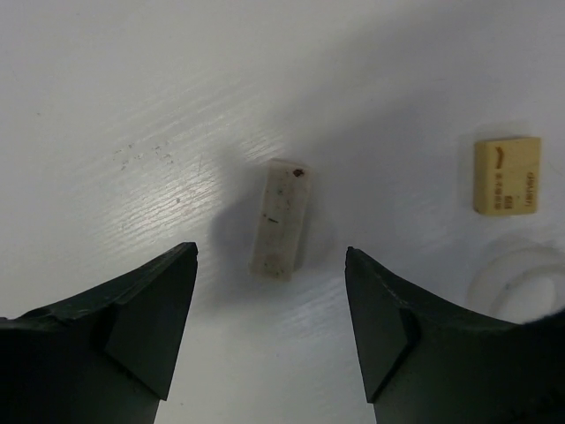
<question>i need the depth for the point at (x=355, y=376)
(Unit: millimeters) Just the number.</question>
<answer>182</answer>
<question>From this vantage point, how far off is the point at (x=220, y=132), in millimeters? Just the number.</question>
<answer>157</answer>
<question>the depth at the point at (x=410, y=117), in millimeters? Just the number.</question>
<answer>151</answer>
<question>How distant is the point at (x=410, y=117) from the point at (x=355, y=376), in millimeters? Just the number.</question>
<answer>132</answer>
